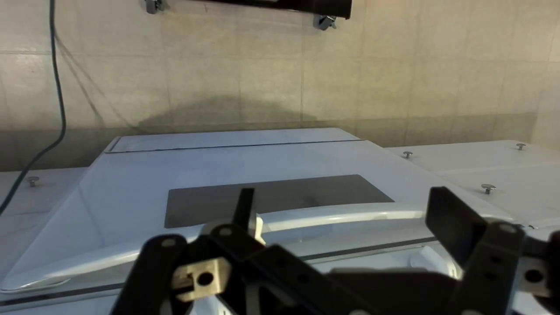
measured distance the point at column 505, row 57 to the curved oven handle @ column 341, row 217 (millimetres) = 1367
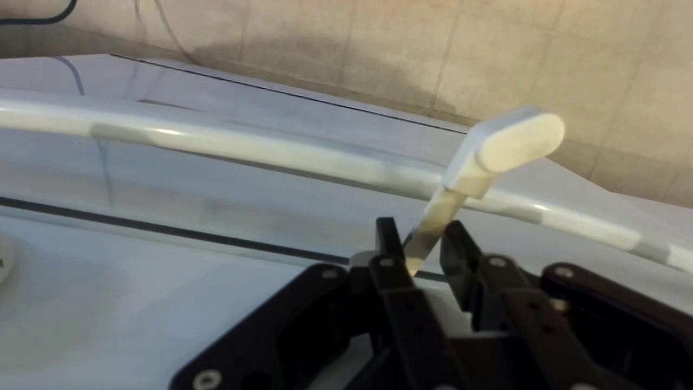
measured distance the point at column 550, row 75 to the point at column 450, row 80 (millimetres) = 240
